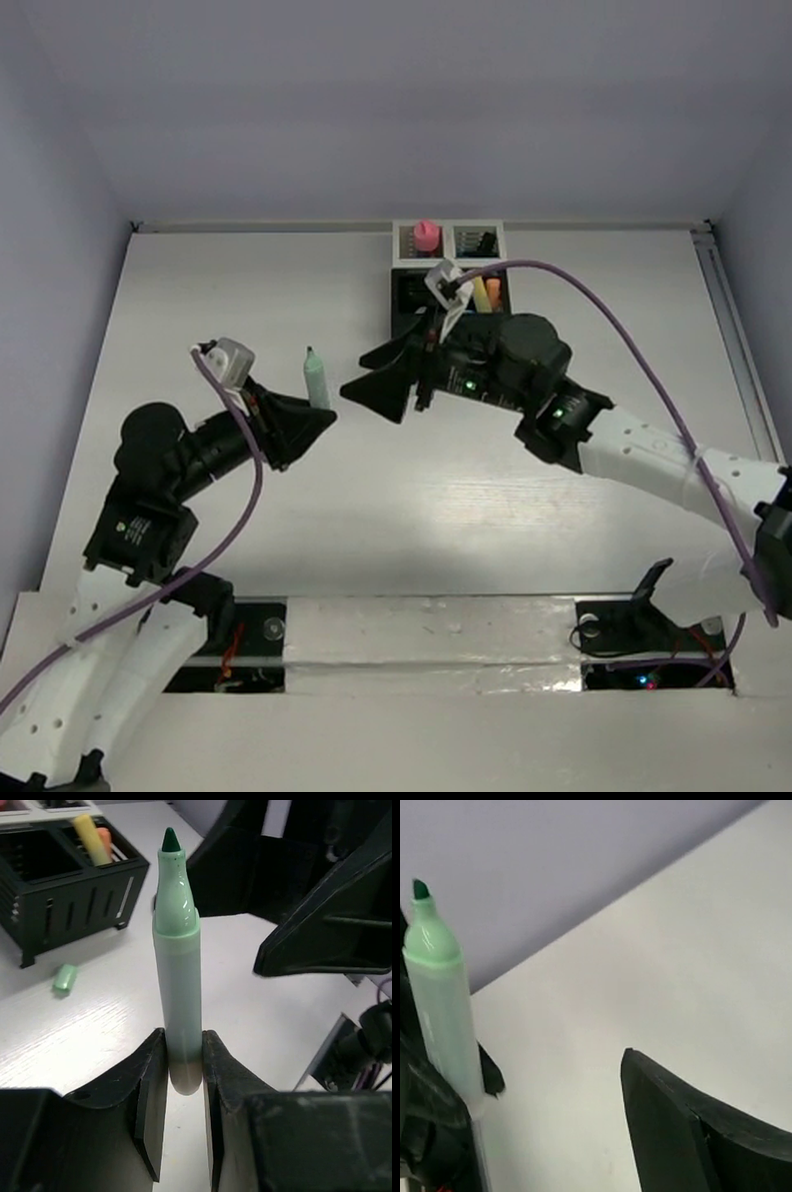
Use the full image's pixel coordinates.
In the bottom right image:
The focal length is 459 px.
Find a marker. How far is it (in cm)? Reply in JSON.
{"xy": [442, 1012], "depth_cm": 16.5}
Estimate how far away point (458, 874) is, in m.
0.617
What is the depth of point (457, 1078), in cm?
18.2
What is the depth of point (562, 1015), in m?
0.579
